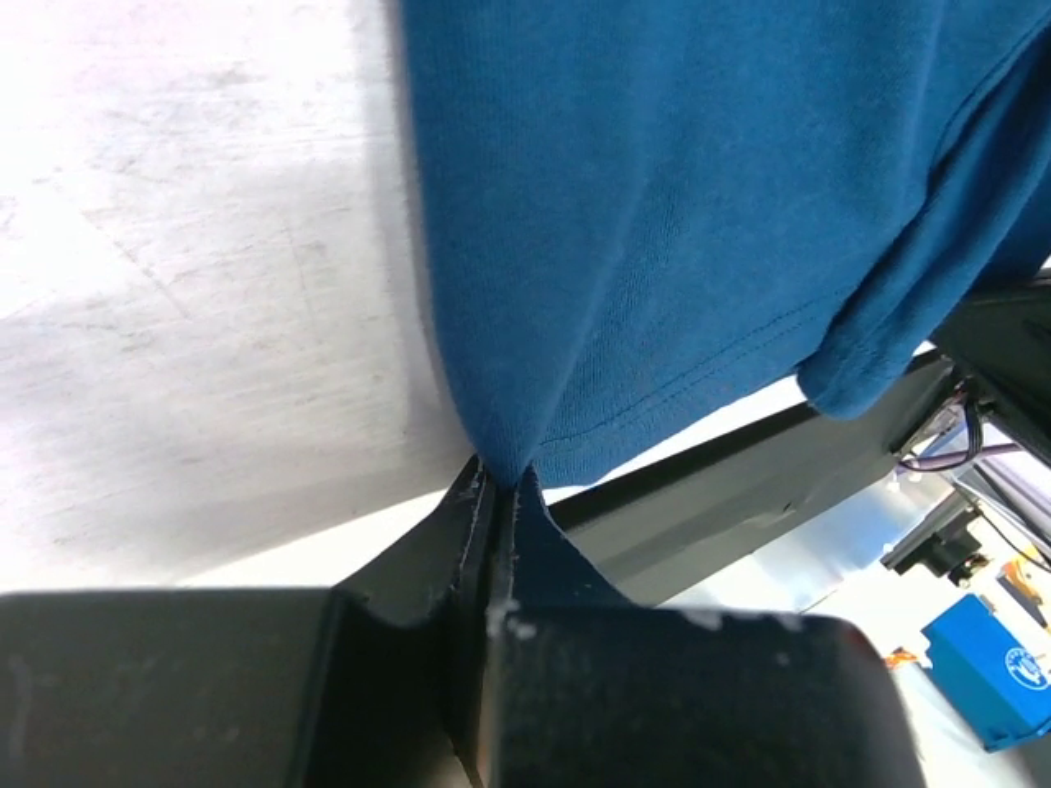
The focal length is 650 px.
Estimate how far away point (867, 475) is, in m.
0.399
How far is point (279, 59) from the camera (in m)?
0.067
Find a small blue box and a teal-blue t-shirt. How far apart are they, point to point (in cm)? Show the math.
Small blue box: pixel (994, 649), depth ≈ 250.7 cm
Teal-blue t-shirt: pixel (657, 214), depth ≈ 11.7 cm
Difference in the image plane ≈ 209.0 cm
Depth difference = 250.7 - 11.7 = 239.0 cm
Distance = sqrt(difference in the image plane^2 + depth difference^2) = sqrt(209.0^2 + 239.0^2) = 317.5 cm
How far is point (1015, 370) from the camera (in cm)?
20.2
